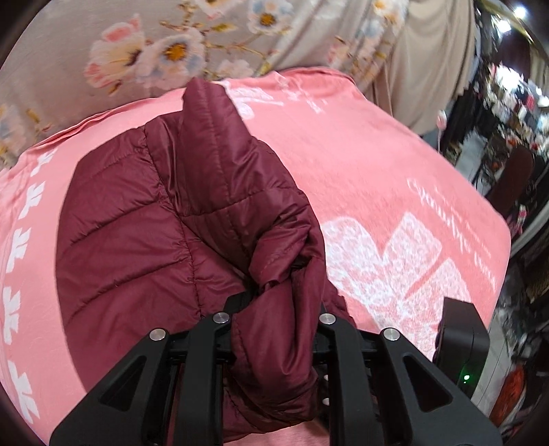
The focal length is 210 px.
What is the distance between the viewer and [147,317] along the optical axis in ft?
0.429

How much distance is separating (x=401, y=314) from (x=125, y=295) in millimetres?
291

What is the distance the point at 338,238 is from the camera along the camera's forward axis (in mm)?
264

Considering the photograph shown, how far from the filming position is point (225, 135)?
138 mm

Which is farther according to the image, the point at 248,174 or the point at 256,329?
the point at 248,174

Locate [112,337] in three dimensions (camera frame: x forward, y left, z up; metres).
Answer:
(0.111, 0.128, -0.090)

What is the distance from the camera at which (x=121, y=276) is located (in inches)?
5.67

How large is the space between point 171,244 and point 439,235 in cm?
39.0

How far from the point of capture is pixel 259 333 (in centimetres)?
6.9

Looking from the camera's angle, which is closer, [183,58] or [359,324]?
[359,324]

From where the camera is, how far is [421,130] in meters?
0.826

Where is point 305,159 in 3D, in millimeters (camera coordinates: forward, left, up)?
(366, -57, 114)

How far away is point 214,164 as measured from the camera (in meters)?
0.136

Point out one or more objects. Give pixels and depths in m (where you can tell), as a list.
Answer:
- beige curtain [411, 68]: 0.576 m
- maroon quilted puffer jacket [137, 223]: 0.176 m
- pink blanket [377, 171]: 0.368 m
- grey floral bedsheet [103, 51]

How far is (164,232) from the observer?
175mm

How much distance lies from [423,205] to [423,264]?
13.5cm

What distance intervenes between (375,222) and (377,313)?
13.5cm

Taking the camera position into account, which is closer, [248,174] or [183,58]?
[248,174]
